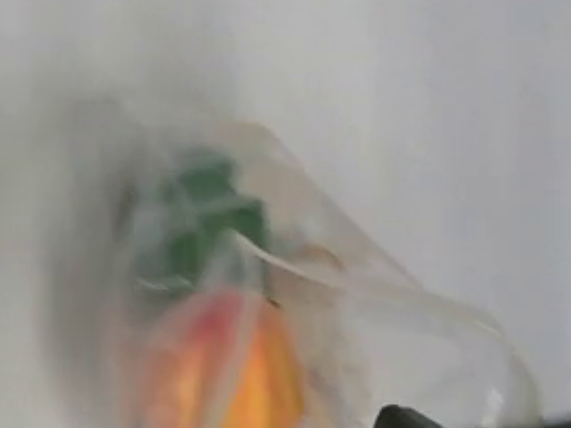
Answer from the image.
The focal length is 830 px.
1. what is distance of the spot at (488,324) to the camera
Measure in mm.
595 millimetres
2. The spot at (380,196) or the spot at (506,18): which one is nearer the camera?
the spot at (380,196)
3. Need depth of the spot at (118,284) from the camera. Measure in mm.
423 millimetres
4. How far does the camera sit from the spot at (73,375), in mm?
402 millimetres
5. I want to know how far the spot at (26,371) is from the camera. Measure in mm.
387 millimetres
